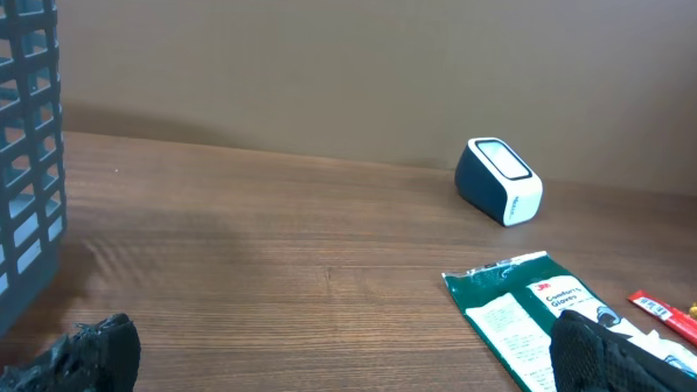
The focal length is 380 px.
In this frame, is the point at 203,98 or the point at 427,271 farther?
the point at 203,98

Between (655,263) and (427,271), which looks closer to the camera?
(427,271)

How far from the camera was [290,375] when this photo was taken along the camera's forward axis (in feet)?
0.892

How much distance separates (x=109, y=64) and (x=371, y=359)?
51.4cm

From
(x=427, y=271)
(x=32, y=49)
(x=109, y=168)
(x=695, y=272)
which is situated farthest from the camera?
(x=695, y=272)

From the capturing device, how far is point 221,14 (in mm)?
509

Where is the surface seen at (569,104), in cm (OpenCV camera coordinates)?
(38.7, -16.1, 65.7)

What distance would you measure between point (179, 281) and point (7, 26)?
0.212 metres

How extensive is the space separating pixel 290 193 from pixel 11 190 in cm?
30.4

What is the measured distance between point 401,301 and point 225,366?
0.547 ft

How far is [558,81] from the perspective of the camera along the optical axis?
63.0 cm

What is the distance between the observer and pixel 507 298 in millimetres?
366

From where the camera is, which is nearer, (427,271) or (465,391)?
(465,391)

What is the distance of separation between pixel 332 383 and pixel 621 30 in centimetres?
68.9

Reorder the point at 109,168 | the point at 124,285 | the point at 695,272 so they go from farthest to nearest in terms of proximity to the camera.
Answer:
the point at 695,272 → the point at 109,168 → the point at 124,285

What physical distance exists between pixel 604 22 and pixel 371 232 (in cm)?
51.0

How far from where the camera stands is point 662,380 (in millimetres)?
58

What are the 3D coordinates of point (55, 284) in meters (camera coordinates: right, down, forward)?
(-0.236, 0.071, 0.305)

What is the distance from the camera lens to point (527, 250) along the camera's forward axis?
487 mm

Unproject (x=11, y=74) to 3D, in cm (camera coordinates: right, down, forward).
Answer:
(-19.0, -6.9, 21.5)

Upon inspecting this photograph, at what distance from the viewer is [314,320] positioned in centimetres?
32.1

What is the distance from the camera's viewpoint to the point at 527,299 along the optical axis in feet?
1.180

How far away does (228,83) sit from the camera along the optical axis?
0.556 meters
